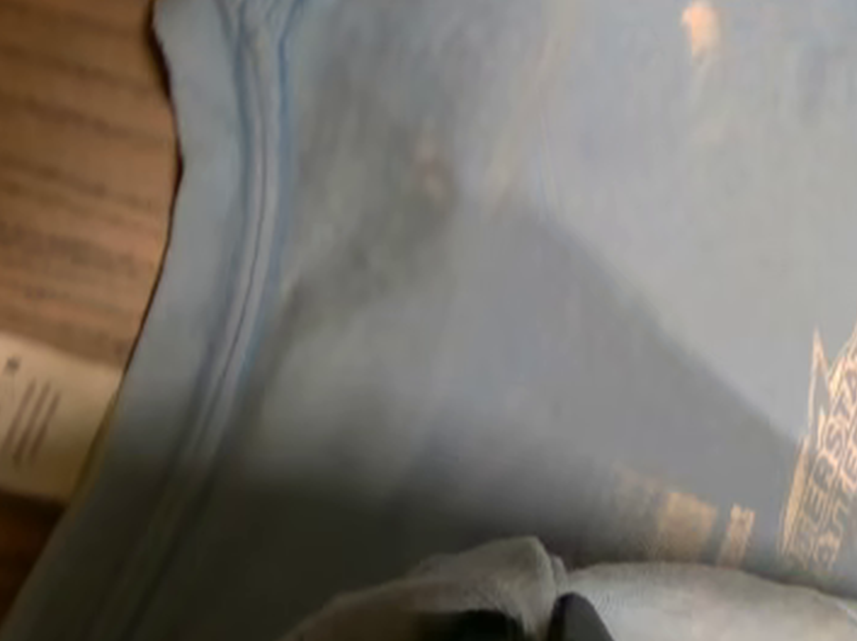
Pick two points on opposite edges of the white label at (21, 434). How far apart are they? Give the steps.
Real size: about 2.7 cm
Edge pixels: (4, 488), (50, 348)
Apparent size = sqrt((50 - 4)^2 + (488 - 348)^2) = 147 px
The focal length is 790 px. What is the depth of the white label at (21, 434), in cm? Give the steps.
Distance = focal length * real size / apparent size = 790 * 2.7 / 147 = 14.5 cm
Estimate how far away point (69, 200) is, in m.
0.145
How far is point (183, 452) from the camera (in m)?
0.161
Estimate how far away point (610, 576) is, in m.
0.229
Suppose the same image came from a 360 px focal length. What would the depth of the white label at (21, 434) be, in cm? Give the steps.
Distance = focal length * real size / apparent size = 360 * 2.7 / 147 = 6.6 cm
